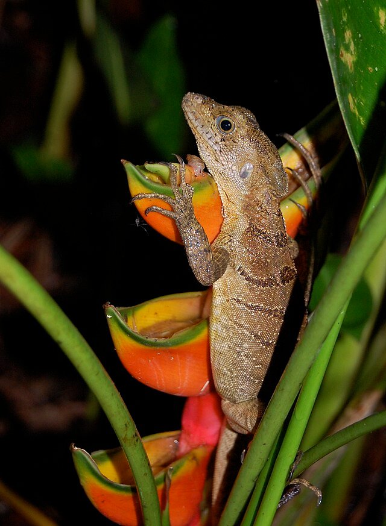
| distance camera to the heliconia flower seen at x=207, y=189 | 29.5cm |
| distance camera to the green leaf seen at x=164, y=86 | 43.2cm |
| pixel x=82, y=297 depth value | 54.5cm |
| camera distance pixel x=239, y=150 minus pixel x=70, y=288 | -22.1cm |
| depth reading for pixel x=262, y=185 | 33.4cm |
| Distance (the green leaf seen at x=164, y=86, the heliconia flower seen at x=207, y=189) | 15.3cm |
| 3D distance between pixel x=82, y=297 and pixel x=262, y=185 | 24.0cm |
